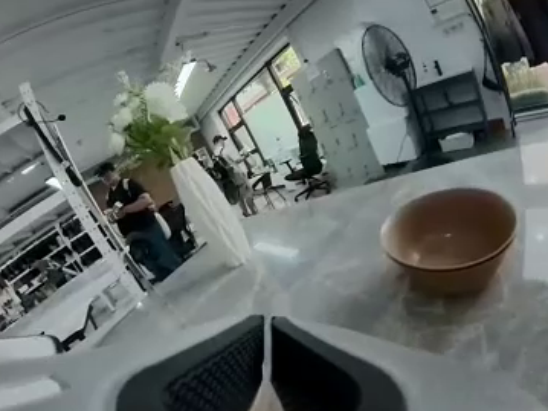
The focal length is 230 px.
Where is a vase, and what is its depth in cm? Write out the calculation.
Position in the image: (214, 213)
Opposite edges: (190, 222), (225, 195)
Span in pixels = √((225 - 190)² + (222 - 195)²) = 44 px
True span ≈ 7.8 cm
Depth = focal length · true span / span in pixels = 230 · 7.8 / 44 = 40.8 cm
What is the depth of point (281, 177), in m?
4.81
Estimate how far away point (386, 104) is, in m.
2.35
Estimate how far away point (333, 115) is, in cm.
299.0
